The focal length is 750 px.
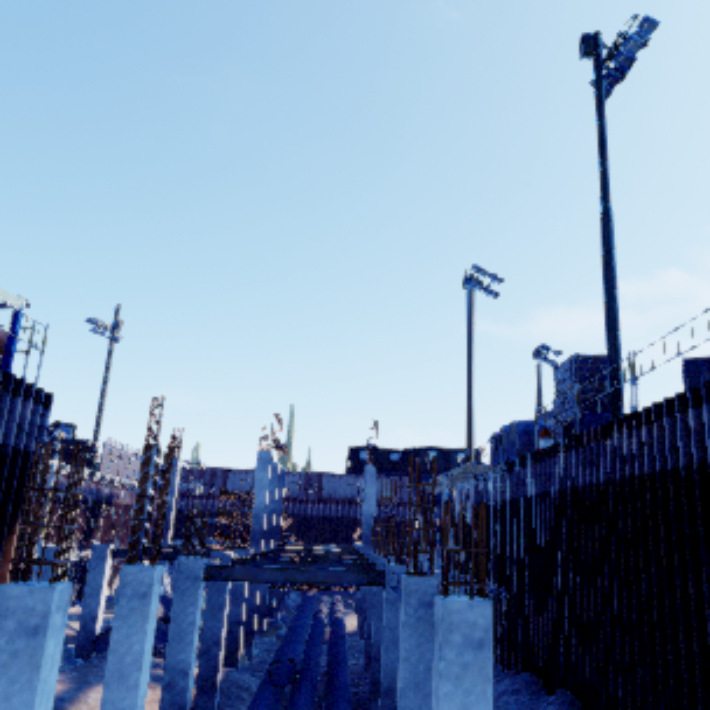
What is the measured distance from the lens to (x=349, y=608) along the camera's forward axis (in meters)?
43.9

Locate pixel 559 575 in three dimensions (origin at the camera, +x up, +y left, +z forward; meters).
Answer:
(-5.51, -5.29, 19.36)

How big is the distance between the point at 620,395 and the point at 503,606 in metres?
11.0

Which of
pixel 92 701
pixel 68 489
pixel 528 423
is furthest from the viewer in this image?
pixel 528 423

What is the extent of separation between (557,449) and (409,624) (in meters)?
7.95

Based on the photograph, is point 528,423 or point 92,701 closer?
point 92,701

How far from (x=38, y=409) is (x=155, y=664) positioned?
1437cm

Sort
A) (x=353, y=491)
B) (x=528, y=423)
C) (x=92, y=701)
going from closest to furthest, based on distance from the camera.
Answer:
1. (x=92, y=701)
2. (x=528, y=423)
3. (x=353, y=491)

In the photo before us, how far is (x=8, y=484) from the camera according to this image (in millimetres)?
14592

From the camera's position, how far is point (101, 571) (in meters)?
28.3

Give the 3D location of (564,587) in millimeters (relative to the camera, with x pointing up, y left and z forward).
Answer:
(-5734, -5351, 19156)

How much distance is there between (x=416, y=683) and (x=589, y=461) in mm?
6634

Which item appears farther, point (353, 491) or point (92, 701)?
point (353, 491)

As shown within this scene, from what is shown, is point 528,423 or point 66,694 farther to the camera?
point 528,423

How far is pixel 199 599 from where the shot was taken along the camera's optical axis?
18.7m

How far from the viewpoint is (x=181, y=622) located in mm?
18478

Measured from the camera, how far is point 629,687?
47.8 feet

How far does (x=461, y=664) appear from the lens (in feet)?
29.2

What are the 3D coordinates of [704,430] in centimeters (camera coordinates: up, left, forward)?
(-118, -571, 1194)

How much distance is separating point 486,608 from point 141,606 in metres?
7.17

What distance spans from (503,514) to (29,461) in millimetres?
16413

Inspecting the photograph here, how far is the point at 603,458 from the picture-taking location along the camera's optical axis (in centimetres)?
1641

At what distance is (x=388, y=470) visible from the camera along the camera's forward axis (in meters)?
71.0
